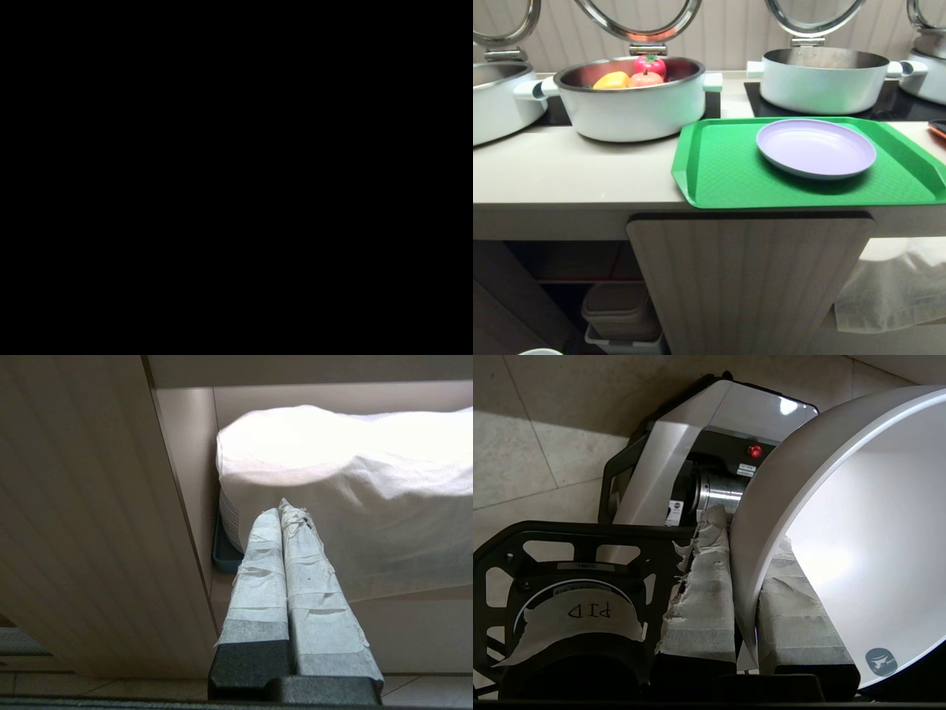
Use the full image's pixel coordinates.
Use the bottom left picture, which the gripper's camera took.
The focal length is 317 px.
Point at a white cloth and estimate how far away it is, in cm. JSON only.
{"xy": [405, 503], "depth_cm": 47.9}
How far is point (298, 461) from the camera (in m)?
0.48
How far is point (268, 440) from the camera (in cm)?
52.7
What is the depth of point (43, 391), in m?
0.27
